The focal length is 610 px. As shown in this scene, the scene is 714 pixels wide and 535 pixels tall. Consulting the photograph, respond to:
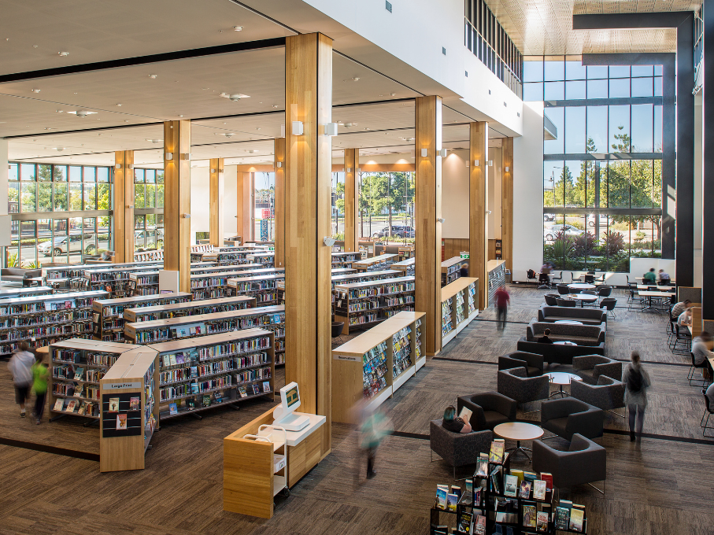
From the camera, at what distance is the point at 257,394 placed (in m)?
10.6

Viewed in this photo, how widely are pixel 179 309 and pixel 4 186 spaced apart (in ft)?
38.7

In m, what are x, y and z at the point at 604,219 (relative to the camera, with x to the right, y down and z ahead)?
(10.18, -1.95, 24.51)

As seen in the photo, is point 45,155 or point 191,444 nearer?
point 191,444

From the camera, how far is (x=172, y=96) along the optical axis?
1297 centimetres

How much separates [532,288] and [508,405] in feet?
54.6

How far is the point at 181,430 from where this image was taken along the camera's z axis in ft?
30.4

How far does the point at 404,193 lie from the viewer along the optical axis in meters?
34.9

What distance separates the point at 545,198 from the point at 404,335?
620 inches

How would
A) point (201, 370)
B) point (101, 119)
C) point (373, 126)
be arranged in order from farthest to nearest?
point (373, 126)
point (101, 119)
point (201, 370)

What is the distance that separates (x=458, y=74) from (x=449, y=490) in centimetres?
1009

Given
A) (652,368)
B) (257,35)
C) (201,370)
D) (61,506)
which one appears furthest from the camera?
(652,368)

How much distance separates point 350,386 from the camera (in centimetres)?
956

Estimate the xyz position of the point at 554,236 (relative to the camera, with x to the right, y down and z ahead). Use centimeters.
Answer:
(836, -131, 2534)

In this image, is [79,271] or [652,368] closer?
[652,368]

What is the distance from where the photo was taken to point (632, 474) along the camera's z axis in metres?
7.46

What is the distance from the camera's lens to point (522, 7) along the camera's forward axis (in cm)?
1790

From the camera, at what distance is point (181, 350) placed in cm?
967

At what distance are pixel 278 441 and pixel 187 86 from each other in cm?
777

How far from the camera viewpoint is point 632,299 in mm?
21256

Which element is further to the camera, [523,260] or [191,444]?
[523,260]

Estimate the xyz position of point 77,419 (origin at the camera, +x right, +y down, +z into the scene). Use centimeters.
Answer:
(-444, 242, 986)

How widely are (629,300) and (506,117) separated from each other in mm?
7575
